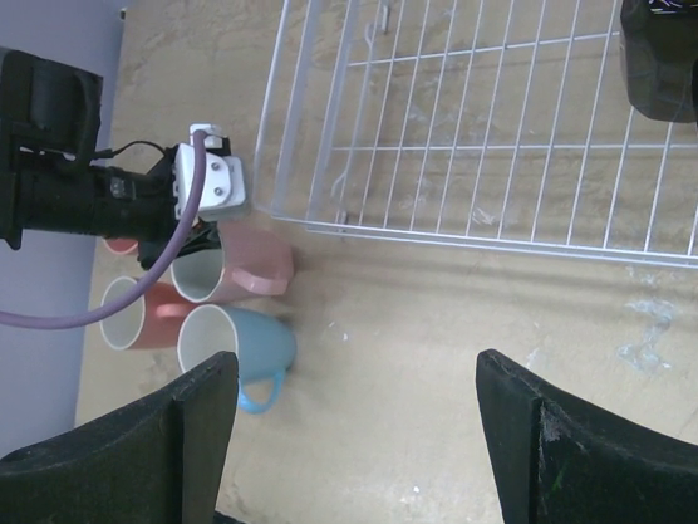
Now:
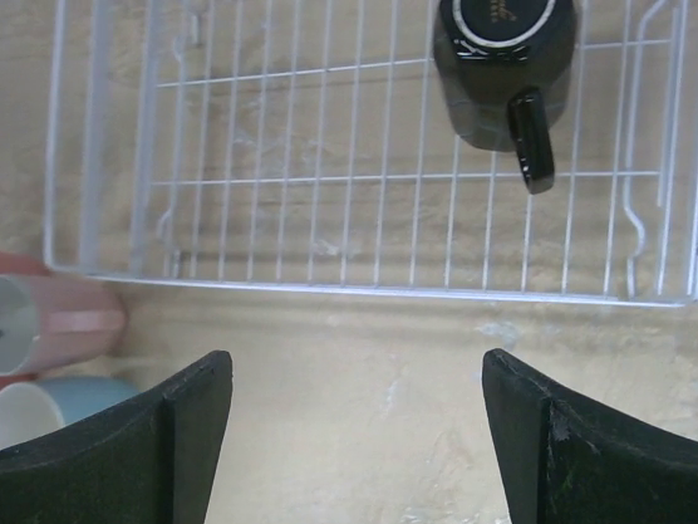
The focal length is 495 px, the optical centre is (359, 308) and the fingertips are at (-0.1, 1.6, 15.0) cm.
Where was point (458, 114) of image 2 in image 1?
[637, 88]
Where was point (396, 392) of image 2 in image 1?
[535, 360]
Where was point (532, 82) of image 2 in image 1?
out of view
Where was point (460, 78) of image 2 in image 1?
[647, 37]
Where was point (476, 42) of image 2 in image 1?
out of view
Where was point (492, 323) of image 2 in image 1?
[647, 300]
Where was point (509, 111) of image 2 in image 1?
[695, 72]
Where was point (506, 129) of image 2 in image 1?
[689, 98]
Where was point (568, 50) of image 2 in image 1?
out of view
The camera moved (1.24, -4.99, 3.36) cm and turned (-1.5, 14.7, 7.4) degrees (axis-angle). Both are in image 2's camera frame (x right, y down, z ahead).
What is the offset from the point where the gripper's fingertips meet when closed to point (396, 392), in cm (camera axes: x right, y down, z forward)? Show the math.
Match in image 1: (535, 360)
Lens distortion: small
Without the rotation = (535, 360) rotated by (1.5, -14.7, -7.4) degrees = (405, 331)
Parallax in y = 331 - 392 = -61 px
Pixels from centre = 331 - 308 = 23 px
Depth = (focal length × move down - pixels from centre × move ahead) / parallax = (495 × (-4.99) - 23 × 3.36) / (-61) = (-2470.05 - 77.28) / (-61) = -2547.33 / (-61) = 41.8 cm
Right of the camera = (x - centre x) × depth / focal length = (396 - 359) × 41.8 / 495 = 3.1 cm
Down from the camera = (y - centre y) × depth / focal length = (392 - 308) × 41.8 / 495 = 7.1 cm
From the fingertips = (right, down, depth) - fingertips = (3.1, 7.1, 41.8) - (-0.1, 1.6, 15.0) = (3.2, 5.5, 26.8) cm
Between the fingers? no
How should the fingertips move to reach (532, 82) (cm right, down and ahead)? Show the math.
Match in image 1: out of view, so can't triangulate
Depth by eye ≈ 25.1 cm
Right of the camera ≈ 8.9 cm
Down from the camera ≈ -11.6 cm
From the fingertips = (right, down, depth) - fingertips = (8.9, -11.6, 25.1) - (-0.1, 1.6, 15.0) = (9.0, -13.2, 10.1) cm
Between the fingers? no
